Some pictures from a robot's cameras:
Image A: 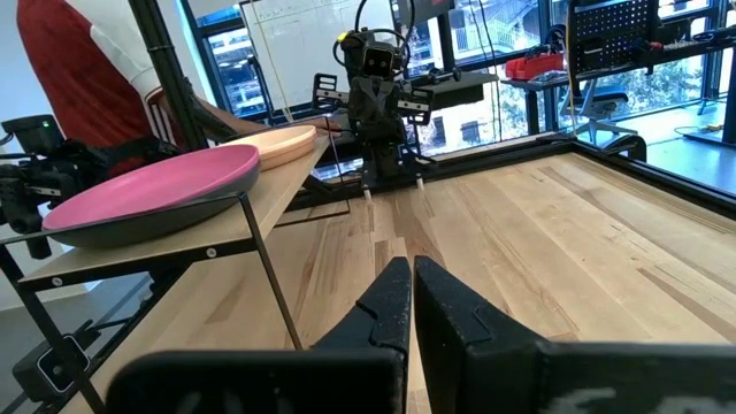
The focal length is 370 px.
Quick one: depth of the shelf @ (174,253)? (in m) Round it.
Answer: 0.3 m
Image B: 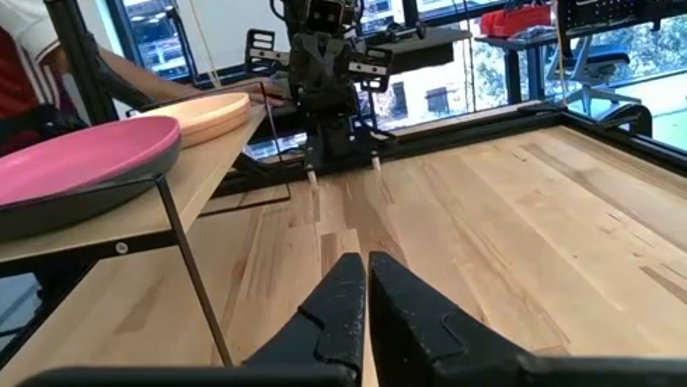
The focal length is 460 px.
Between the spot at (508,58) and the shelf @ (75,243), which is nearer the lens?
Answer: the shelf @ (75,243)
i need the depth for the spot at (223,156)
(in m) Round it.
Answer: 0.4 m
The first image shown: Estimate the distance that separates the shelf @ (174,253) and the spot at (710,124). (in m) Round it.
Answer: 4.3 m
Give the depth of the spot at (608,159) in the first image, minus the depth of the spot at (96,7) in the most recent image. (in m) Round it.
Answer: -2.5 m
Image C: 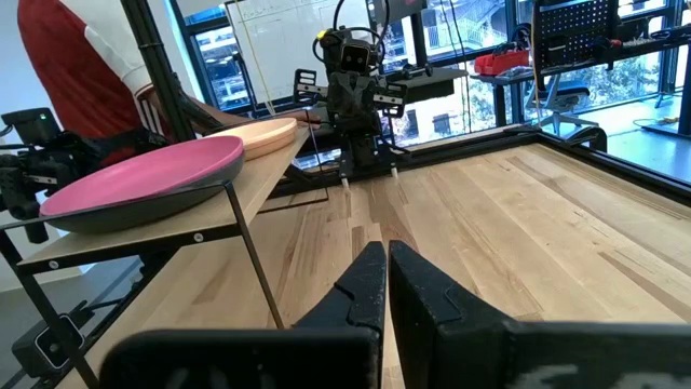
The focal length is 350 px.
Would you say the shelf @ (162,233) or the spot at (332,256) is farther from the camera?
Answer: the spot at (332,256)
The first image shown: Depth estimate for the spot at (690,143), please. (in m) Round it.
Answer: 3.1 m
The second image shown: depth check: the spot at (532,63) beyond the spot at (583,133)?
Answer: yes
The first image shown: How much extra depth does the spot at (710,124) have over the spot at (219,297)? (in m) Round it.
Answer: 2.7 m
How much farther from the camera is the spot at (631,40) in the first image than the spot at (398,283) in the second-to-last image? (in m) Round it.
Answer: 2.1 m
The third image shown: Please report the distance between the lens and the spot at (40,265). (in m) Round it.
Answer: 0.3 m
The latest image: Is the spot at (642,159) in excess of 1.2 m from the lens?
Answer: yes
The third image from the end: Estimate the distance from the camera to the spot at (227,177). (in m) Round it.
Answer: 0.3 m
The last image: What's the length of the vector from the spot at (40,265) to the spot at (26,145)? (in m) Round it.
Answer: 0.8 m
